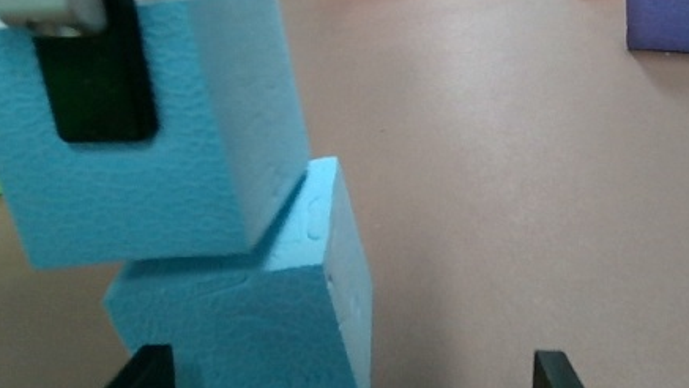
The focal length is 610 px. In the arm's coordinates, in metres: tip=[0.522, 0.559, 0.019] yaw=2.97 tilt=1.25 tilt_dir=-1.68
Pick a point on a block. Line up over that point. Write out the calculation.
Block: pixel (267, 327)
Where the gripper would land: (359, 361)
Error right in the picture ≈ -0.022 m
Error up in the picture ≈ 0.003 m
Picture right, in the arm's axes = (cos(yaw), sin(yaw)) = (cos(2.97), sin(2.97)) = (-0.985, 0.171)
Picture up, in the arm's axes = (-sin(yaw), cos(yaw)) = (-0.171, -0.985)
Move = error right × picture right + error up × picture up = -0.022 × (-0.985, 0.171) + 0.003 × (-0.171, -0.985) = (0.021, -0.007) m
New position = tip + move = (0.522, 0.559) + (0.021, -0.007) = (0.543, 0.552) m
Length of the move = √(0.021² + (-0.007)²) = 0.022 m
Lined up to begin with (within 0.02 m)? 0.022 ≥ 0.02, so no
